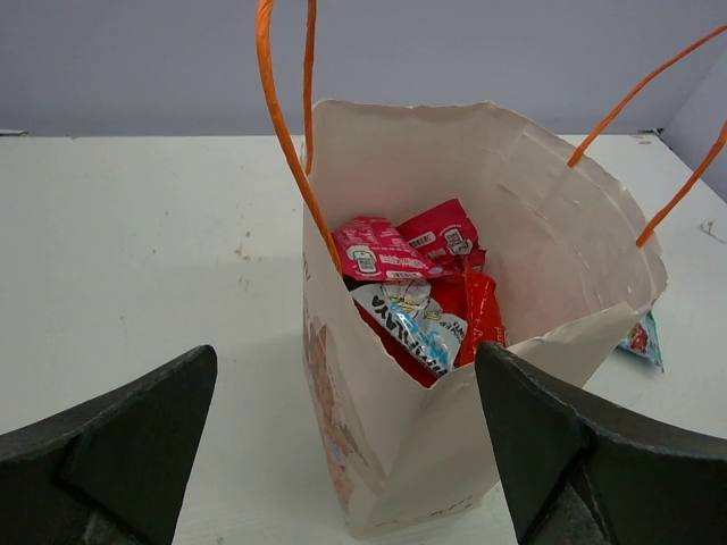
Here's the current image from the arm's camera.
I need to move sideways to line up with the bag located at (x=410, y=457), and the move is 2.7 cm to the right.
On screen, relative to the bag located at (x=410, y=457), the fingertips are higher.
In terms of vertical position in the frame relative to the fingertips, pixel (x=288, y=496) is further down.
